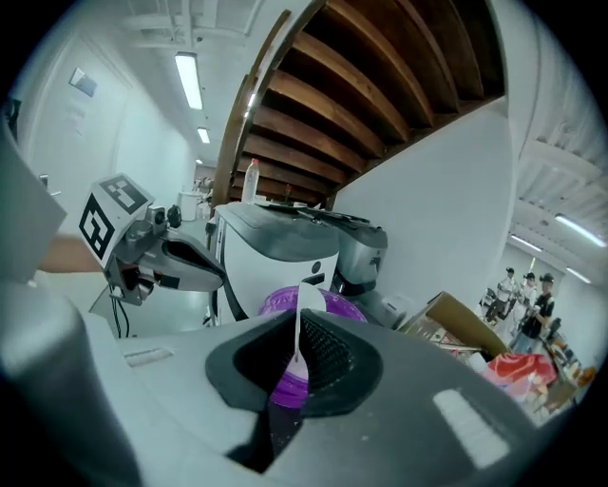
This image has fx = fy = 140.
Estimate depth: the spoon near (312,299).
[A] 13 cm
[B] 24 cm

[A] 13 cm

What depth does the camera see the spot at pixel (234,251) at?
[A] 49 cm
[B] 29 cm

[A] 49 cm

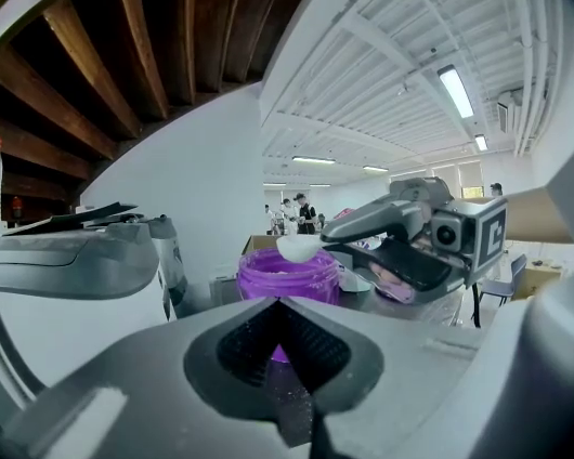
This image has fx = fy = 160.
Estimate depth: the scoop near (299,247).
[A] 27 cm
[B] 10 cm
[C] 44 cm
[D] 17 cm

[D] 17 cm

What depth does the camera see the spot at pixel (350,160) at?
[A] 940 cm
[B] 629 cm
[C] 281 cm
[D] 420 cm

[D] 420 cm

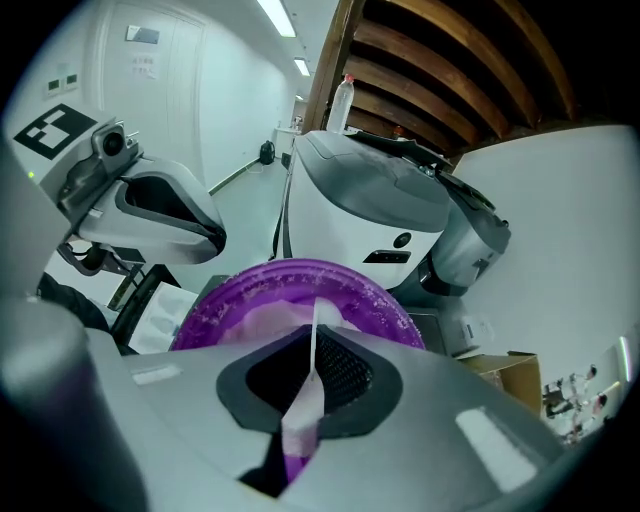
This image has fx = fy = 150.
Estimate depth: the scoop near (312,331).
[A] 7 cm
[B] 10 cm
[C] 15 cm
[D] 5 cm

[B] 10 cm

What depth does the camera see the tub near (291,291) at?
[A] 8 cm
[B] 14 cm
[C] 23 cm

[B] 14 cm

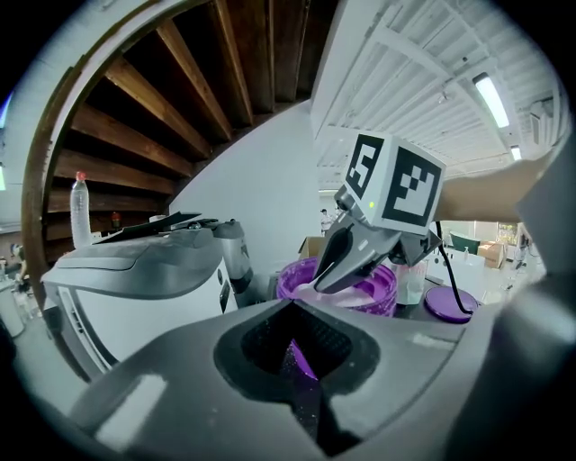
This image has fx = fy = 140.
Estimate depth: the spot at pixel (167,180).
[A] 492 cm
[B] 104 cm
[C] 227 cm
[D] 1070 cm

[B] 104 cm

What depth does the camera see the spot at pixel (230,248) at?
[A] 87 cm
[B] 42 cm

[A] 87 cm

